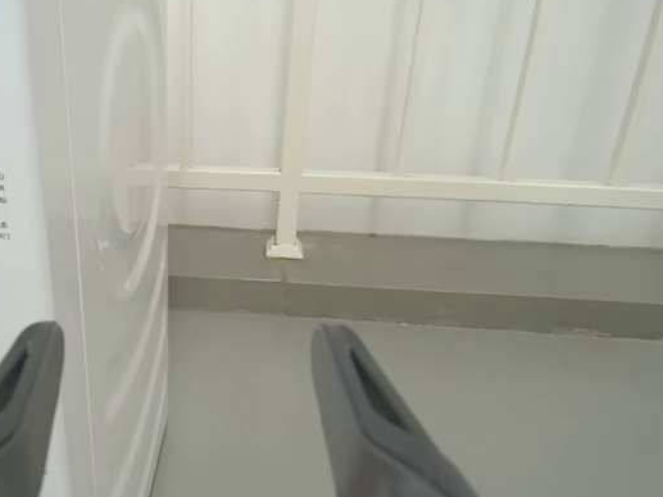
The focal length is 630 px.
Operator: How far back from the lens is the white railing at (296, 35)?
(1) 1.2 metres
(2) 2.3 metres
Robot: 1
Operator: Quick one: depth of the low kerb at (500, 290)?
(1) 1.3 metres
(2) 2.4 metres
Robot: 1
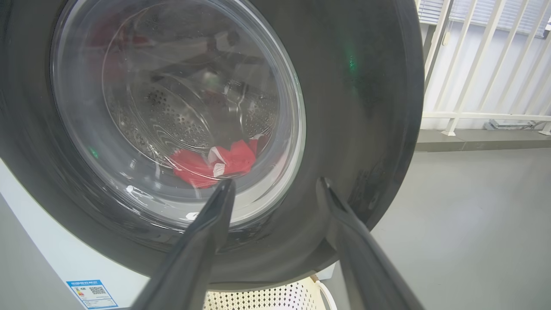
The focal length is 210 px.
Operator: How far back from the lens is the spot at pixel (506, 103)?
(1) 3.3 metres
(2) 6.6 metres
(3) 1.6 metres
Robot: 3
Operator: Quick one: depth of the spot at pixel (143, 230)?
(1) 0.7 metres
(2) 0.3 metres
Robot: 2
